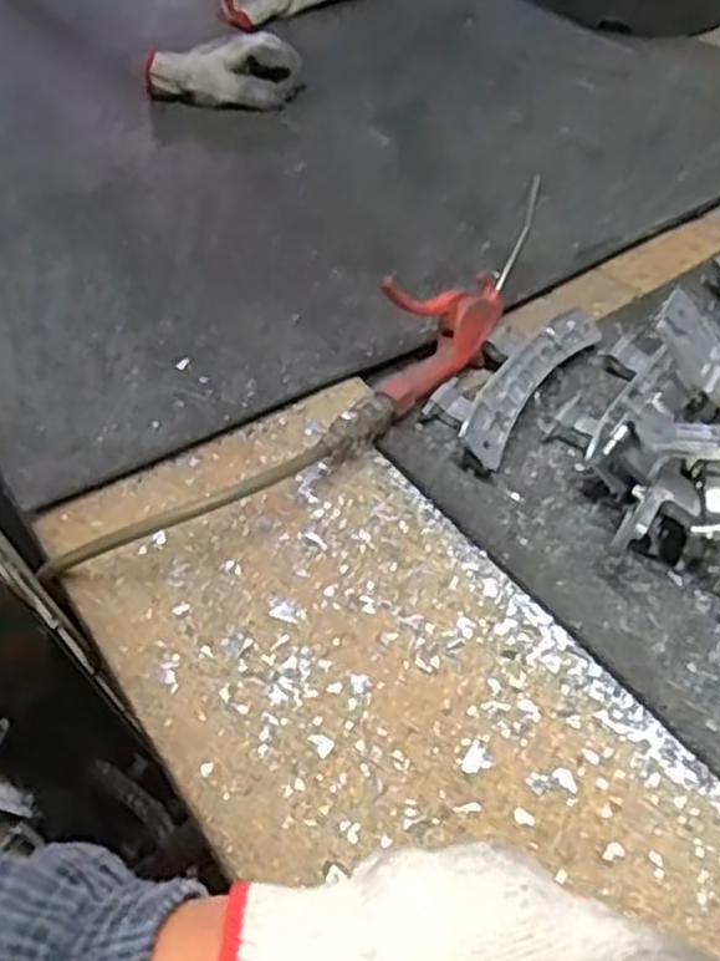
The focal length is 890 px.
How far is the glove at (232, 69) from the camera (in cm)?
90.6
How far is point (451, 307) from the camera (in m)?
0.587
